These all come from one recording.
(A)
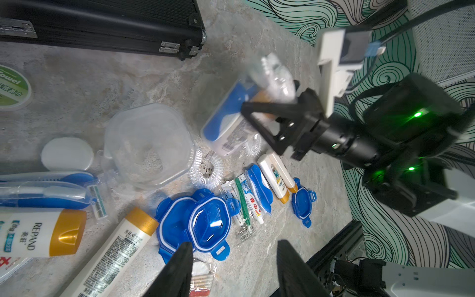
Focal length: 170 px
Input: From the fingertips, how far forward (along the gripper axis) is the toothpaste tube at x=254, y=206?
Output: About 0.205 meters.
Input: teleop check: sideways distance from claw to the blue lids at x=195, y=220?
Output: Left by 0.065 meters.
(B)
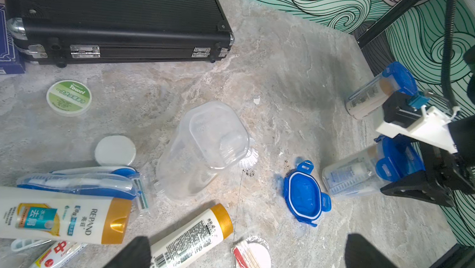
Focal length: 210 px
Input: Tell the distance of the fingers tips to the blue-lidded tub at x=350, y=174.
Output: About 0.346 meters.
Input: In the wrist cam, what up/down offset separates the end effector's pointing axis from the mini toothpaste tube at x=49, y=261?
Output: Down by 0.119 meters.
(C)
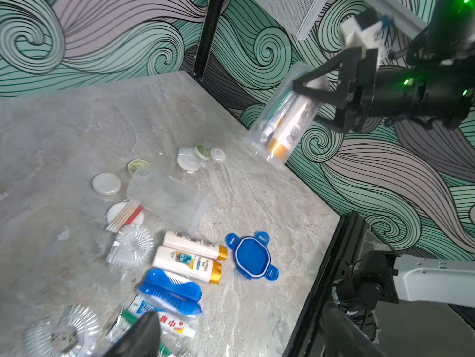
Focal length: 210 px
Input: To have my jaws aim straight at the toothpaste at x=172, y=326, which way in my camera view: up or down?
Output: Down.
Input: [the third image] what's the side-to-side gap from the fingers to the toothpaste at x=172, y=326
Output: Left by 0.105 meters.
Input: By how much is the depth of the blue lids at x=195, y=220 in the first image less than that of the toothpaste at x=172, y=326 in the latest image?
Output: 0.047 meters.
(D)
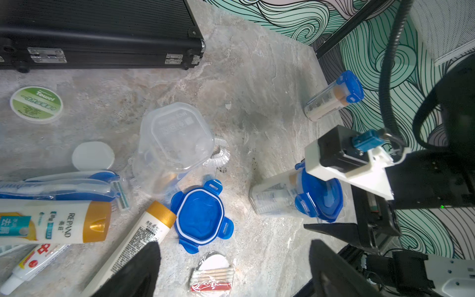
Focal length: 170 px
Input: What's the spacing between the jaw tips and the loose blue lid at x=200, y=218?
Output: About 0.205 meters.
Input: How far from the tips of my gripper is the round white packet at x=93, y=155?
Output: About 0.245 meters.
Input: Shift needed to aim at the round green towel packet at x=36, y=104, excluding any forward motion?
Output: Left by 0.261 meters and up by 0.042 meters.
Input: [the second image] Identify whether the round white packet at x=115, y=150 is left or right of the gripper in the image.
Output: Left.
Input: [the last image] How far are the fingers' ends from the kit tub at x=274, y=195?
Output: About 0.207 meters.
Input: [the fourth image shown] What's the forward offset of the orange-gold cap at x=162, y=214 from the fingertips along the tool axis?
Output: About 0.115 meters.
